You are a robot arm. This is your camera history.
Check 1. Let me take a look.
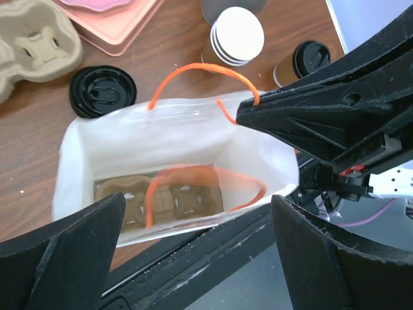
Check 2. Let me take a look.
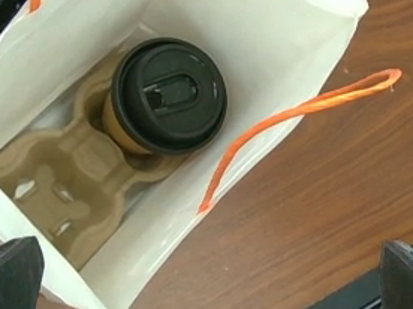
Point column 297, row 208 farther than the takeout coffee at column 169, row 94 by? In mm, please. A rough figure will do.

163

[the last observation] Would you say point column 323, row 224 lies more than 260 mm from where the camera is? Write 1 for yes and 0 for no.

1

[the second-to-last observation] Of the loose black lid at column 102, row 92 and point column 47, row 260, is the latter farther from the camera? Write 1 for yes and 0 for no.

0

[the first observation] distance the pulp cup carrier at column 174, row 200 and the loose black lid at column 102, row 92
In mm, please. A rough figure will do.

221

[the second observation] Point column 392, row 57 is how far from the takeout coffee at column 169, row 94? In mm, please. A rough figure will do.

359

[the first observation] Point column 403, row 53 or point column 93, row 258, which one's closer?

point column 93, row 258

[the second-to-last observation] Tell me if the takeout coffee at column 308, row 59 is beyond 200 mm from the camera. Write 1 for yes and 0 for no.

1

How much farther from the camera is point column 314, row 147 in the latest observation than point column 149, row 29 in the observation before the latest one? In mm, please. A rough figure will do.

128

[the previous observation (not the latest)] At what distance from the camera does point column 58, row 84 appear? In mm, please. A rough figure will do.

425

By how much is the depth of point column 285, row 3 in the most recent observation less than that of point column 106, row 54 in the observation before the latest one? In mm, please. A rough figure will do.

101

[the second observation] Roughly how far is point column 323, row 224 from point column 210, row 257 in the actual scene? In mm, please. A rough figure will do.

130

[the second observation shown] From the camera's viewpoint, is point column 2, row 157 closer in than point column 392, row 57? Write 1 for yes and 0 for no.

1

